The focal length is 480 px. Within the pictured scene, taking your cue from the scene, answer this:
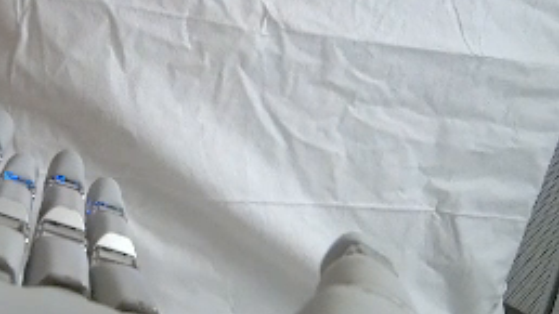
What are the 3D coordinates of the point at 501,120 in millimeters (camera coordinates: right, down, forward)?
(292, -46, 801)

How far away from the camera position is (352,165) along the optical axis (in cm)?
72.2

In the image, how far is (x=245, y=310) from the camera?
726 mm

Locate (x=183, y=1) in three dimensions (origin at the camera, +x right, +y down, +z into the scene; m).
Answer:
(-0.118, -0.172, 0.570)

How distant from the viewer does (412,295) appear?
32.39 inches

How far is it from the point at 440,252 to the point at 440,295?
69 mm

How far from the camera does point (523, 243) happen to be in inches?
69.27

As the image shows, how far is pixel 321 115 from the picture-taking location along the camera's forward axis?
682 millimetres

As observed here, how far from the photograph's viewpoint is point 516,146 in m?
0.82

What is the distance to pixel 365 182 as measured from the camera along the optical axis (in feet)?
2.42

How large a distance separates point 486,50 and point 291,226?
0.34m

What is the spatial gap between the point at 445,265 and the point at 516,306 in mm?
1052

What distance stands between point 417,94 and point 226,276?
34.7 cm

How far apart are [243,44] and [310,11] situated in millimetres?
94

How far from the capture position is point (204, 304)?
693 millimetres

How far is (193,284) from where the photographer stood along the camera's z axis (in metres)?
0.68

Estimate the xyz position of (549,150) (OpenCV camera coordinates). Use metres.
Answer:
(0.368, -0.006, 0.846)
